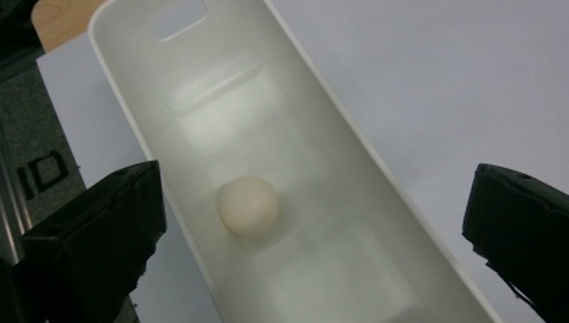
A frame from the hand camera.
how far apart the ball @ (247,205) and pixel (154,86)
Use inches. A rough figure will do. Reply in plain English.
The distance of the ball @ (247,205) from pixel (154,86) is about 5 inches.
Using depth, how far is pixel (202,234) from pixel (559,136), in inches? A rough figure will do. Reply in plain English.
Between pixel (202,234) and pixel (559,136), the distance is 10 inches.
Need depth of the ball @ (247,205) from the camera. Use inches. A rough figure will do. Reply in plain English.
In camera coordinates, the ball @ (247,205) has a depth of 9 inches.
